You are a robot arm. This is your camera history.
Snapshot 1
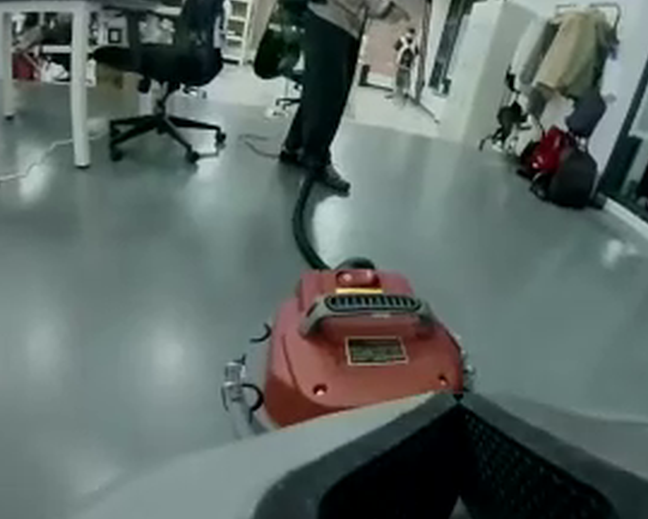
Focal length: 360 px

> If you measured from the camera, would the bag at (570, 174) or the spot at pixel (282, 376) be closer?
spot at pixel (282, 376)
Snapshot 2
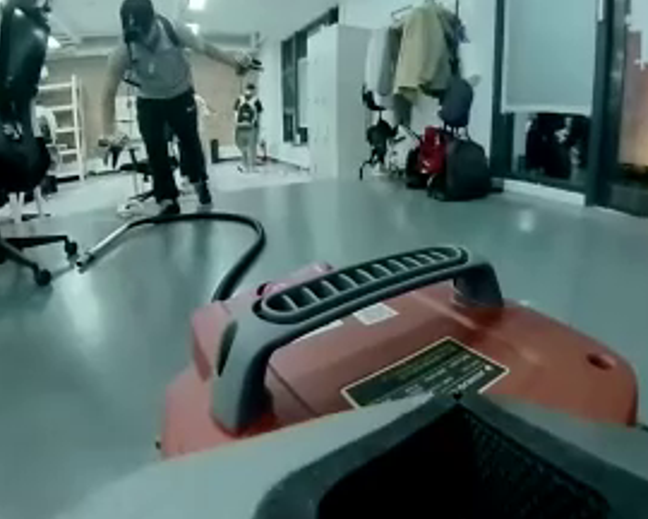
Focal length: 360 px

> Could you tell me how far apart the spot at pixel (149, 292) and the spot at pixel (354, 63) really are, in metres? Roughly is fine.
3.2
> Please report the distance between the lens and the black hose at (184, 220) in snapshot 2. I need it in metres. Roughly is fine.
2.3
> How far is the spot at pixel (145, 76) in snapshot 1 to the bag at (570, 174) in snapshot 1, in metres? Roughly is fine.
2.7
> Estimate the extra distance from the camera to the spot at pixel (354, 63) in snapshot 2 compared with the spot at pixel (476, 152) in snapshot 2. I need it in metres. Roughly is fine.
1.2
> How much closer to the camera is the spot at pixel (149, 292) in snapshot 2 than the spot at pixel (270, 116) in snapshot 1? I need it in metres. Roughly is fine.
1.6
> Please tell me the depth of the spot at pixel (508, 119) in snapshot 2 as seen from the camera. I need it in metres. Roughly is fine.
2.6
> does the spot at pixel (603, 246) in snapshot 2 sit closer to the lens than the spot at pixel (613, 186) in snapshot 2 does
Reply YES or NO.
YES
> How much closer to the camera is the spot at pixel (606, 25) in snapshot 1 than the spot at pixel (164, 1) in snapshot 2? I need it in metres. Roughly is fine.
3.2
